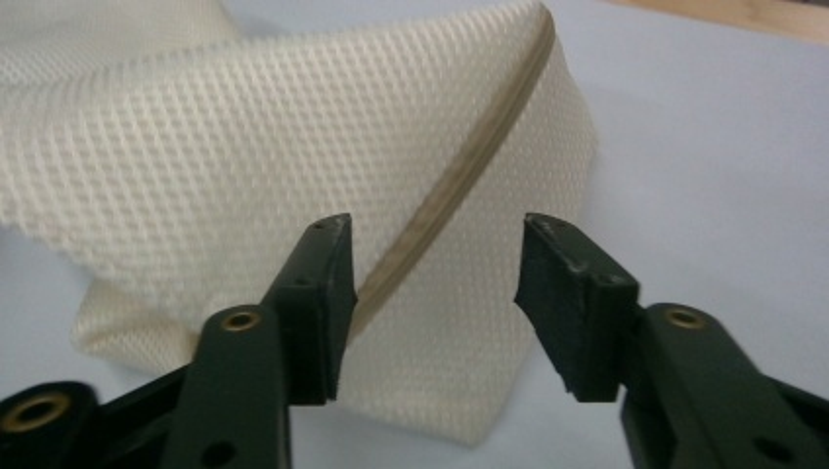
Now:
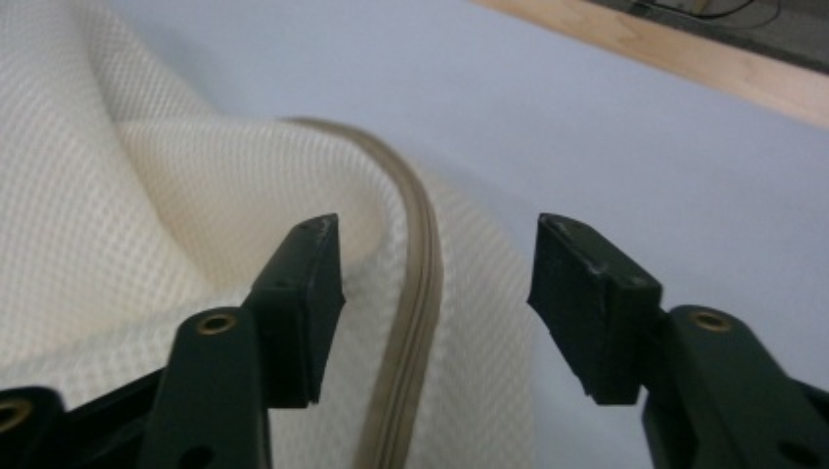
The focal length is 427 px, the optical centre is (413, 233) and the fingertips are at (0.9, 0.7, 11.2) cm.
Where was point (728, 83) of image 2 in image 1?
[735, 22]
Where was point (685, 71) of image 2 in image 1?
[695, 14]
